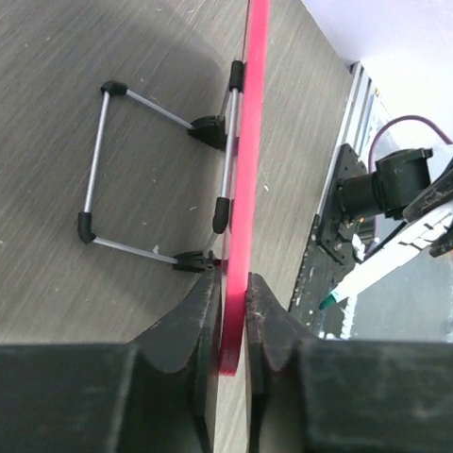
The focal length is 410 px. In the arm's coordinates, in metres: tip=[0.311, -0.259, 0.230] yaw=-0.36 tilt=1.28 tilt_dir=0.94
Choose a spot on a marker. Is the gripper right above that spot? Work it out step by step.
Marker: pixel (415, 238)
Spot straight below the gripper: (38, 317)
Gap right in the picture ≈ 0.054 m
Gap up in the picture ≈ 0.016 m
Picture right, in the arm's axes = (cos(yaw), sin(yaw)) = (cos(-0.36), sin(-0.36)) = (0.936, -0.352)
Picture up, in the arm's axes = (-sin(yaw), cos(yaw)) = (0.352, 0.936)
Move = gap right * picture right + gap up * picture up = 0.054 * (0.936, -0.352) + 0.016 * (0.352, 0.936) = (0.056, -0.004) m
Target = tip + move = (0.311, -0.259) + (0.056, -0.004) = (0.367, -0.263) m
Distance to move = sqrt(0.056^2 + (-0.004)^2) = 0.056 m
Lined up (within 0.02 m)? 0.056 >= 0.02, so no
